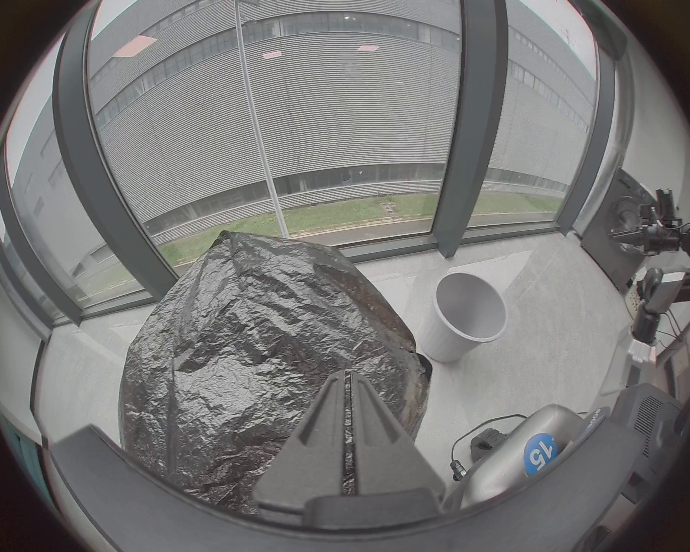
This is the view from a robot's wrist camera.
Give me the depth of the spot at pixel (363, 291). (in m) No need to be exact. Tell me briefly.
The camera is separated from the spot at pixel (363, 291) by 0.17m.
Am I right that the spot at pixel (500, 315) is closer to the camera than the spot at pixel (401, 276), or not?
yes
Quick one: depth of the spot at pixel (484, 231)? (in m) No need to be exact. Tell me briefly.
In this image, the depth of the spot at pixel (484, 231) is roughly 0.98m.
